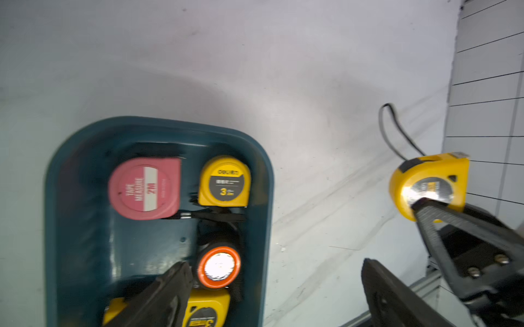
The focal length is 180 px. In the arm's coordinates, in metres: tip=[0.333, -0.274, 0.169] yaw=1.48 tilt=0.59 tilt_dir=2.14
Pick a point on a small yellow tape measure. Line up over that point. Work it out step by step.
Small yellow tape measure: pixel (224, 175)
Where the gripper would land: (217, 200)
Error right in the image ≈ 0.009 m
Error up in the image ≈ 0.026 m
Image right, in the arm's axes = (cos(yaw), sin(yaw)) = (cos(1.48), sin(1.48)) = (0.091, 0.996)
Image up, in the arm's axes = (-sin(yaw), cos(yaw)) = (-0.996, 0.091)
Move = error right × image right + error up × image up = 0.009 × (0.091, 0.996) + 0.026 × (-0.996, 0.091) = (-0.025, 0.011) m
Target = tip + move = (0.333, -0.274) + (-0.025, 0.011) = (0.308, -0.263) m
Length of the move = √((-0.025)² + 0.011²) = 0.027 m
Lined up to begin with (within 0.02 m)? 0.027 ≥ 0.02, so no
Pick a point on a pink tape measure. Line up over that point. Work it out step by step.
Pink tape measure: pixel (144, 181)
Where the gripper would land: (217, 200)
Error right in the image ≈ -0.065 m
Error up in the image ≈ 0.026 m
Image right, in the arm's axes = (cos(yaw), sin(yaw)) = (cos(1.48), sin(1.48)) = (0.091, 0.996)
Image up, in the arm's axes = (-sin(yaw), cos(yaw)) = (-0.996, 0.091)
Move = error right × image right + error up × image up = -0.065 × (0.091, 0.996) + 0.026 × (-0.996, 0.091) = (-0.032, -0.062) m
Target = tip + move = (0.333, -0.274) + (-0.032, -0.062) = (0.301, -0.336) m
Length of the move = √((-0.032)² + (-0.062)²) = 0.070 m
Lined up to begin with (within 0.02 m)? 0.070 ≥ 0.02, so no
